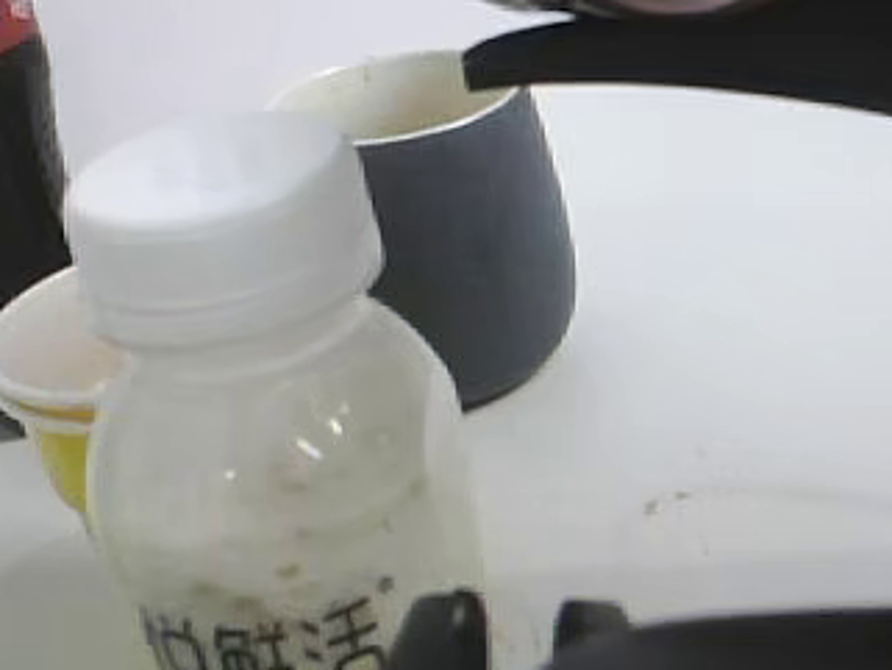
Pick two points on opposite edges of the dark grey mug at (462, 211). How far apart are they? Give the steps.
Actual span ≈ 11.2 cm
Endpoints: (383, 59), (542, 364)
Span in pixels = sqrt((542 - 383)^2 + (364 - 59)^2) = 344 px
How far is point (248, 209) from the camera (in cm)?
17.2
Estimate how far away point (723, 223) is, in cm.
48.8
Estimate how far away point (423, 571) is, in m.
0.195
